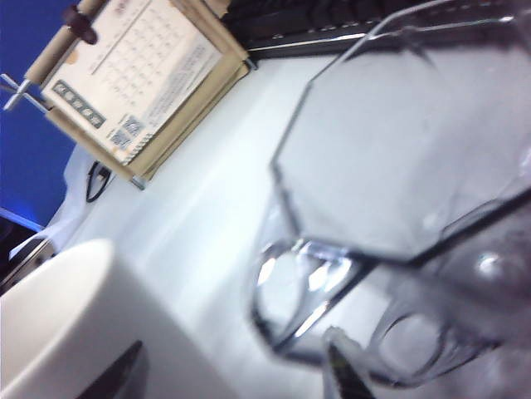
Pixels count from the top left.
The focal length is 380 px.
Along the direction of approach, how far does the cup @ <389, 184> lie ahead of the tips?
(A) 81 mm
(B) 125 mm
B
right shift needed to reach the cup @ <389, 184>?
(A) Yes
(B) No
A
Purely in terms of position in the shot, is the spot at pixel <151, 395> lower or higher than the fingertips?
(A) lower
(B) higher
A
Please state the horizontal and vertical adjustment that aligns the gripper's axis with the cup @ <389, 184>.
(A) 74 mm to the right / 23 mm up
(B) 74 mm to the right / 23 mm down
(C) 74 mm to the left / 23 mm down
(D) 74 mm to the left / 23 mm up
B
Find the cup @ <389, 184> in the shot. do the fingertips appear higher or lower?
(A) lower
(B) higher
A
